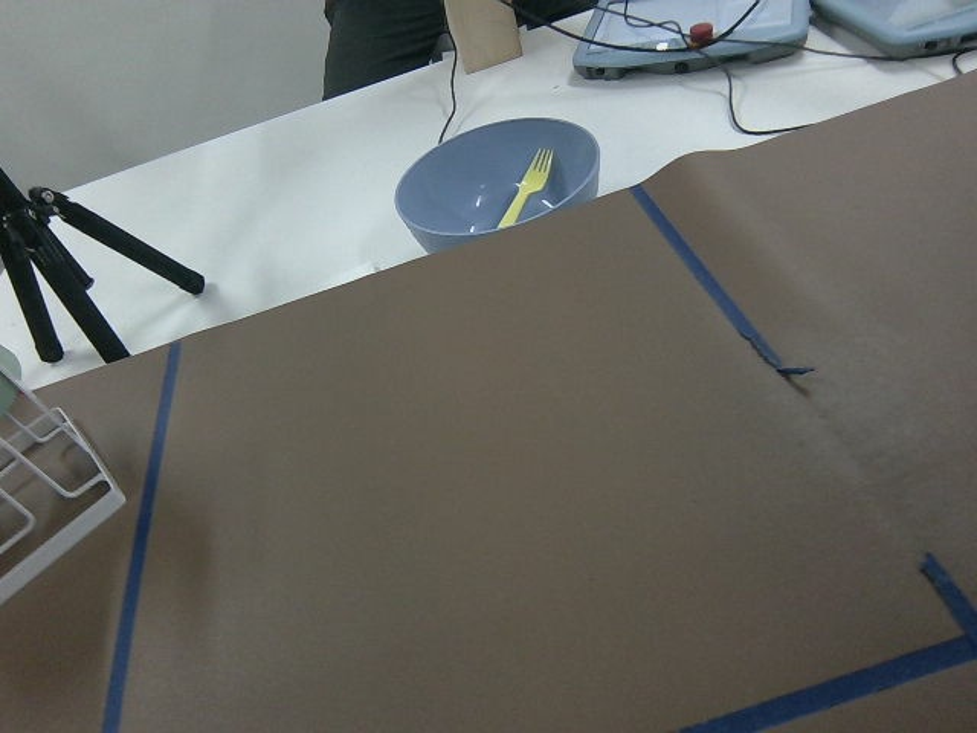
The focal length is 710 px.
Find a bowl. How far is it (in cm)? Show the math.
Location: (452, 197)
Edges: (397, 211), (596, 142)
Apparent size = √((596 - 397)² + (211 - 142)²) = 211 px
Actual size ≈ 19.6 cm
Distance from the camera = focal length · actual size / apparent size = 710 · 19.6 / 211 = 66.0 cm
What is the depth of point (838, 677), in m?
0.29
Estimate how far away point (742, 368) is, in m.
0.42
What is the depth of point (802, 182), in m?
0.52
